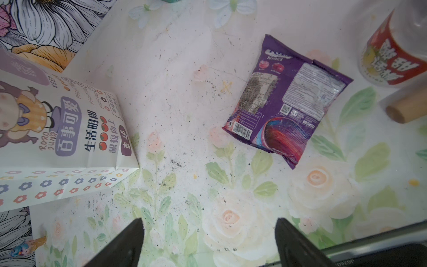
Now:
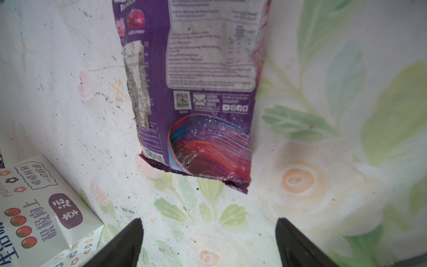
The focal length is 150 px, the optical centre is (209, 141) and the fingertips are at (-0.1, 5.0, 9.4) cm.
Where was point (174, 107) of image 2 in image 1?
[280, 110]
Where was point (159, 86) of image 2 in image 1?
[275, 98]
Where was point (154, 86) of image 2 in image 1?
[272, 97]
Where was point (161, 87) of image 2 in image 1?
[275, 99]
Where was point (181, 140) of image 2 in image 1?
[271, 127]
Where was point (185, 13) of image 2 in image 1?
[303, 77]
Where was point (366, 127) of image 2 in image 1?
[358, 161]
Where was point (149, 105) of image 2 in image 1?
[264, 103]
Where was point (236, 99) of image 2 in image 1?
[311, 120]
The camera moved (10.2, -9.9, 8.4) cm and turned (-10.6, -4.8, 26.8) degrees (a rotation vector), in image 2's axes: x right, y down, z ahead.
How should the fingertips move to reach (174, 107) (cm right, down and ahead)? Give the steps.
Match in image 1: (280, 110)
Lens distortion: small
Corrected for the turn = (280, 110) rotated by (10.6, 4.8, -26.8) degrees = (271, 42)
Shift in x = 271 - 174 = 97 px
Pixels from centre = 271 - 209 = 62 px
Depth = (focal length * move right - pixels from centre * move ahead) / shift = (150 * 10.2 - 62 * 8.4) / 97 = (1530 - 520.8) / 97 = 1009.2 / 97 = 10.4 cm
Right of the camera: about -2.4 cm
Down from the camera: about -2.2 cm
Offset = (right, down, depth) - fingertips = (-2.4, -2.2, 10.4) - (-0.1, 5.0, 9.4) = (-2.3, -7.2, 1.0) cm
Between the fingers? no
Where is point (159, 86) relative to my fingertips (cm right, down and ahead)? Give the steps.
Match in image 1: (275, 98)
Lens distortion: small
Corrected for the turn = (275, 98) rotated by (10.6, 4.8, -26.8) degrees = (260, 32)
Shift in x = 260 - 159 = 101 px
Pixels from centre = 260 - 209 = 51 px
Depth = (focal length * move right - pixels from centre * move ahead) / shift = (150 * 10.2 - 51 * 8.4) / 101 = (1530 - 428.4) / 101 = 1101.6 / 101 = 10.9 cm
Right of the camera: about -3.6 cm
Down from the camera: about -3.8 cm
Offset = (right, down, depth) - fingertips = (-3.6, -3.8, 10.9) - (-0.1, 5.0, 9.4) = (-3.5, -8.8, 1.5) cm
Between the fingers? no
